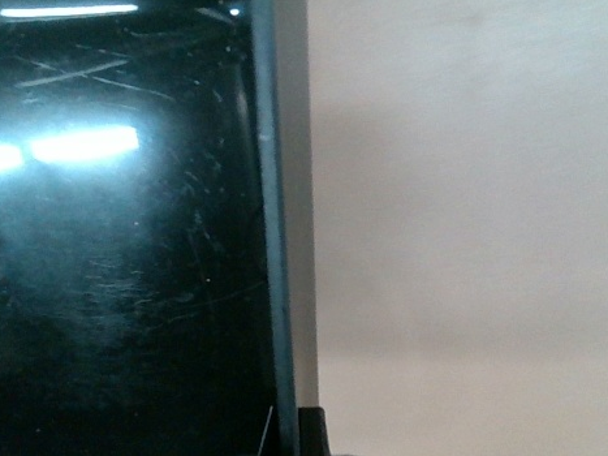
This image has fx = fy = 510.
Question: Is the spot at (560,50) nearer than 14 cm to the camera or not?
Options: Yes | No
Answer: No

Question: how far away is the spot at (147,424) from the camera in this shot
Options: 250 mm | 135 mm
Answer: 250 mm

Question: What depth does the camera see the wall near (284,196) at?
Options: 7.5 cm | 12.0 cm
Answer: 12.0 cm

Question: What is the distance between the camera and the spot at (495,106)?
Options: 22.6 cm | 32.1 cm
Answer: 32.1 cm

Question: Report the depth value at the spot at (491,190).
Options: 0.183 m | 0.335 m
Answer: 0.335 m

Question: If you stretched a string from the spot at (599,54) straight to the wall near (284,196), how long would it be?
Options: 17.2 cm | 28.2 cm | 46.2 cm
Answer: 28.2 cm

